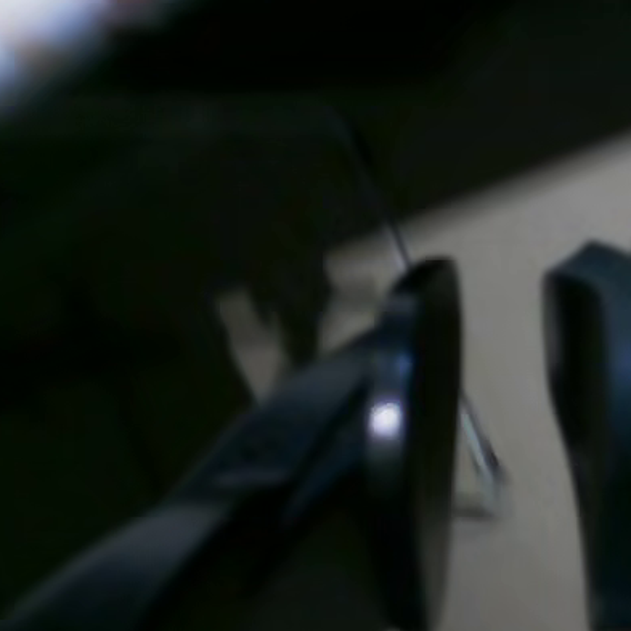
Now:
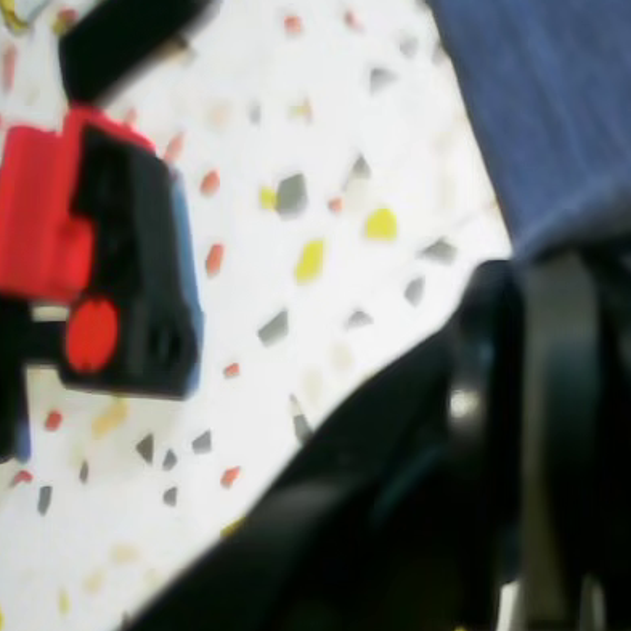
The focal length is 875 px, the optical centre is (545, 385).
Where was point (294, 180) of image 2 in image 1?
out of view
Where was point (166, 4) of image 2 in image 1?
out of view
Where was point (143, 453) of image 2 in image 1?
out of view
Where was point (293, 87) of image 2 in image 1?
out of view
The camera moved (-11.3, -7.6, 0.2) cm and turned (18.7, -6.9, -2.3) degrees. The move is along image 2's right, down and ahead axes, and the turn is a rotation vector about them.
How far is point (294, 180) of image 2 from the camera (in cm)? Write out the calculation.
Match in image 1: out of view, so can't triangulate
Estimated depth ~ 26.0 cm
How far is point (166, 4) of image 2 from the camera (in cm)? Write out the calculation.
Match in image 1: out of view, so can't triangulate
Estimated depth ~ 29.3 cm
